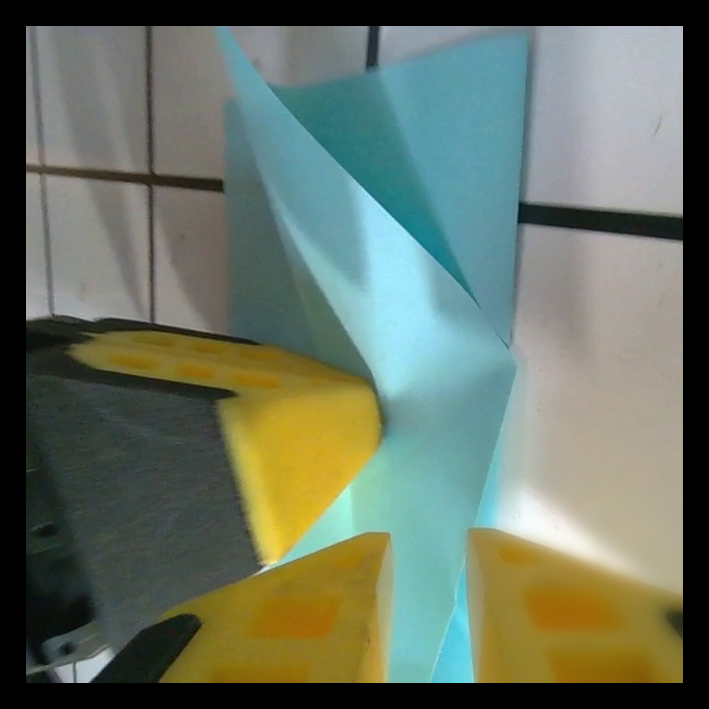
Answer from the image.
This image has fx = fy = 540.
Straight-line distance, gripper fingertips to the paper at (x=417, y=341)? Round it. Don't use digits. two inches
